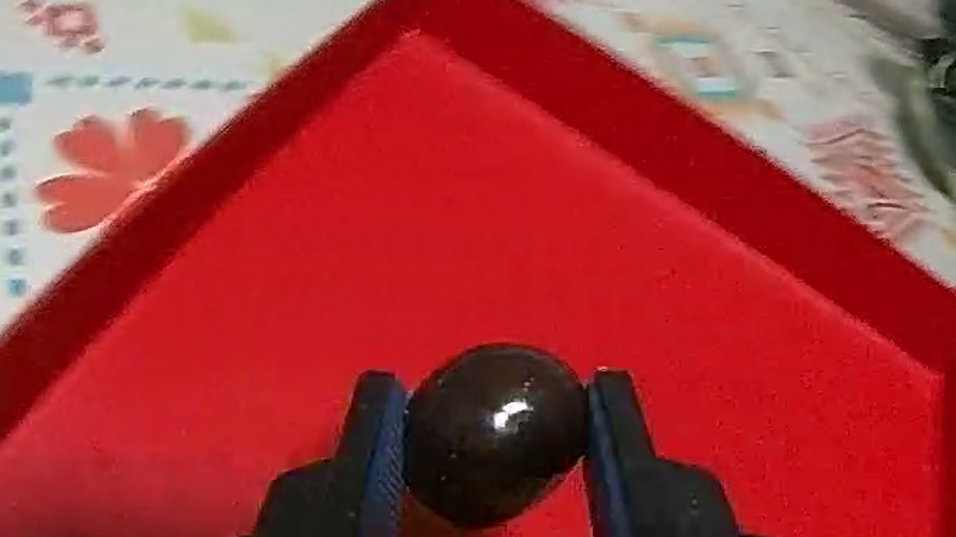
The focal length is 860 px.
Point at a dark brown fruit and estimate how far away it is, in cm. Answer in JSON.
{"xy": [496, 423], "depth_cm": 10.5}
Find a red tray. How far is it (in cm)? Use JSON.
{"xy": [457, 178], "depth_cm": 24.1}
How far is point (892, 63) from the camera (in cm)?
46.3
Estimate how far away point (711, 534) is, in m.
0.083
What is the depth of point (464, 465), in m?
0.106
